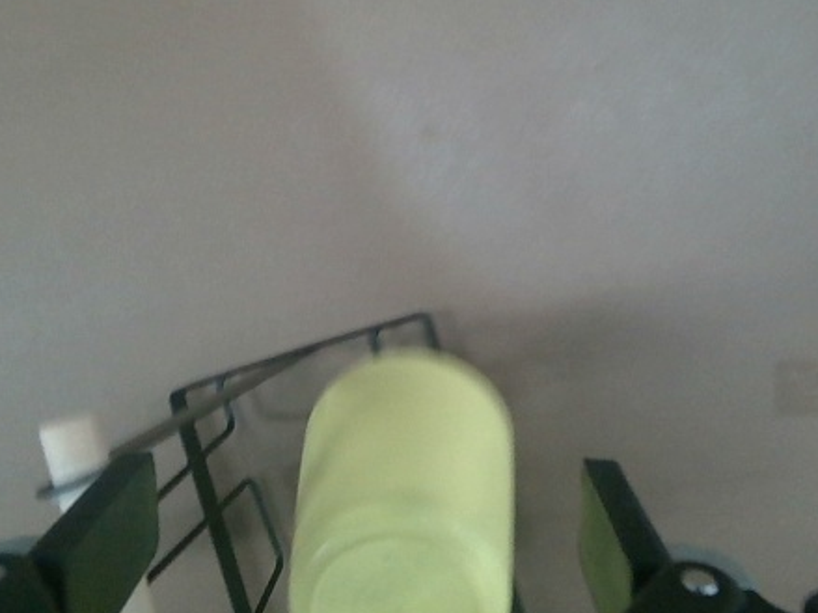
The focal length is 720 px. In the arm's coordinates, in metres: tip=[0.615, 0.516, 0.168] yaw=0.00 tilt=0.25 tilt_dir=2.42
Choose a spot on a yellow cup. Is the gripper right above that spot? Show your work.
Yellow cup: pixel (405, 498)
Where the gripper would land: (384, 461)
Offset right in the image ≈ 0.007 m
Offset up in the image ≈ -0.006 m
Image right, in the arm's axes = (cos(yaw), sin(yaw)) = (cos(0.00), sin(0.00)) = (1.000, 0.000)
Image up, in the arm's axes = (-sin(yaw), cos(yaw)) = (0.000, 1.000)
Move = offset right * image right + offset up * image up = 0.007 * (1.000, 0.000) + (-0.006) * (0.000, 1.000) = (0.007, -0.006) m
Goal = tip + move = (0.615, 0.516) + (0.007, -0.006) = (0.622, 0.510) m
Distance to move = sqrt(0.007^2 + (-0.006)^2) = 0.009 m
Lined up (within 0.02 m)? 0.009 < 0.02, so yes
